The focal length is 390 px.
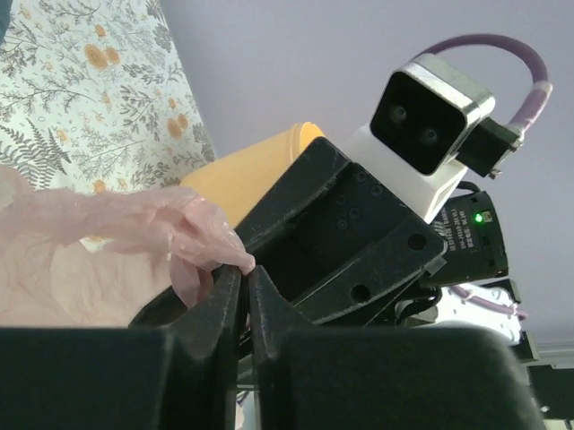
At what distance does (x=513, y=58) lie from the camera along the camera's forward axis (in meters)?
0.69

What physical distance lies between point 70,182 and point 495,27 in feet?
2.35

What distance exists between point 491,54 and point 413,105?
2.068 feet

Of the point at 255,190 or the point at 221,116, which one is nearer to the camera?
the point at 255,190

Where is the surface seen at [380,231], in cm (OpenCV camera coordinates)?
(4.3, 0.8, 18.5)

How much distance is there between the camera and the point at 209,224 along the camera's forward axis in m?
0.14

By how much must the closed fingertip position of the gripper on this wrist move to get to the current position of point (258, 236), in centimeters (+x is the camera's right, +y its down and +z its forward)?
(0.3, -1.1, 2.3)

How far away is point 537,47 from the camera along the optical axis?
67.4 centimetres

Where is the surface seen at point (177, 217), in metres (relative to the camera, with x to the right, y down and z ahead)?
(-0.042, 0.001, 0.142)

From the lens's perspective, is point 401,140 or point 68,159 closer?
point 401,140

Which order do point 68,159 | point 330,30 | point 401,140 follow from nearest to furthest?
point 401,140, point 68,159, point 330,30

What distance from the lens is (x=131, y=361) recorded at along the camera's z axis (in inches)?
1.23

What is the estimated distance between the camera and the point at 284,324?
0.09m

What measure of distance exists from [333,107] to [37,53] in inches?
20.74

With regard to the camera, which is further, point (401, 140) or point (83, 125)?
point (83, 125)

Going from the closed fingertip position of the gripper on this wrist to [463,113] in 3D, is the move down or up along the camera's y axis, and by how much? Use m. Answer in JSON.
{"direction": "up", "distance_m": 0.063}

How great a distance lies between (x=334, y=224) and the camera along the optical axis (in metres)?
0.19

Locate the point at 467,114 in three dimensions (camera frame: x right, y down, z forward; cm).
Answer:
(7.4, -4.2, 16.7)

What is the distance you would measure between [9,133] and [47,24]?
0.19 metres

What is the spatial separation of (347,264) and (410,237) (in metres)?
0.03

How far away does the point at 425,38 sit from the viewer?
0.71 metres

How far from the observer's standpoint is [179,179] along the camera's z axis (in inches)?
26.65

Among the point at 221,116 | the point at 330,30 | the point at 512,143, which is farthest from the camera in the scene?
the point at 221,116

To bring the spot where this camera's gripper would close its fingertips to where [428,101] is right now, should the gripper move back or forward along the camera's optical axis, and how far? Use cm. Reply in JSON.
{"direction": "forward", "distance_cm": 2.8}

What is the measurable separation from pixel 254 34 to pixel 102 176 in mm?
463

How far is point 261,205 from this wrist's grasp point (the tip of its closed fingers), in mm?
40

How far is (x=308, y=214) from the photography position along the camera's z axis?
7.74 inches
